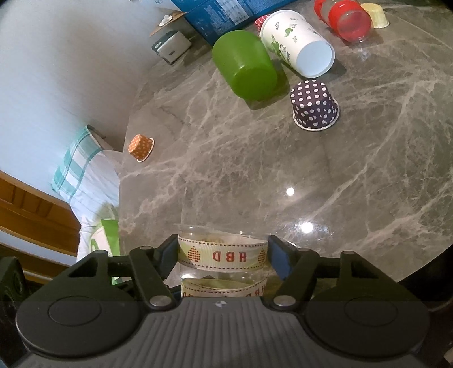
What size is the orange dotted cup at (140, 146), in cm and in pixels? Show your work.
Actual size ~ 4.2 cm
Edges: (135, 158), (146, 136)
Size in pixels = sqrt((146 - 135)**2 + (158 - 136)**2) = 25 px
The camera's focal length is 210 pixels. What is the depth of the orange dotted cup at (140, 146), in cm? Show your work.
Distance from the camera = focal length * actual size / size in pixels = 210 * 4.2 / 25 = 35.3 cm
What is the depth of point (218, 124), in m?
0.268
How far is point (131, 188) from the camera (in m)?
0.342
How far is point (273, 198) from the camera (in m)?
0.184
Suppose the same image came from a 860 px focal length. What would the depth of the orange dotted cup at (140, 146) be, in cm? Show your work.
Distance from the camera = focal length * actual size / size in pixels = 860 * 4.2 / 25 = 144.5 cm
